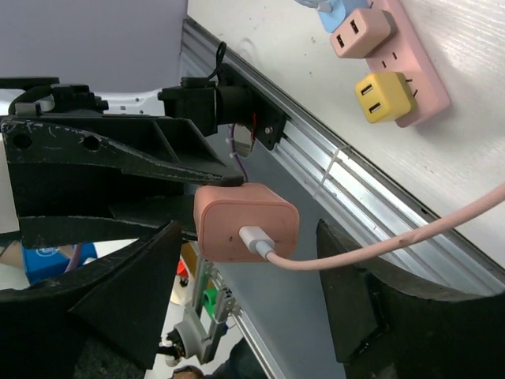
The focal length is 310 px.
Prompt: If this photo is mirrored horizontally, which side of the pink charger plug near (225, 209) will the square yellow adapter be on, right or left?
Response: left

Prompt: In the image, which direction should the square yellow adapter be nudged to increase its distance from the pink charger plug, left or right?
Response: right

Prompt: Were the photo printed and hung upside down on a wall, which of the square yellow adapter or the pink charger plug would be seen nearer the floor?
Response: the square yellow adapter

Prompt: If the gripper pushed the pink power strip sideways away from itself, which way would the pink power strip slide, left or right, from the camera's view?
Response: right

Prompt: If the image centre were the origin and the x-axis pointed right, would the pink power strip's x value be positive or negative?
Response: positive

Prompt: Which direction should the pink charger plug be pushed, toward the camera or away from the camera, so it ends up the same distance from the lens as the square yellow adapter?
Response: away from the camera

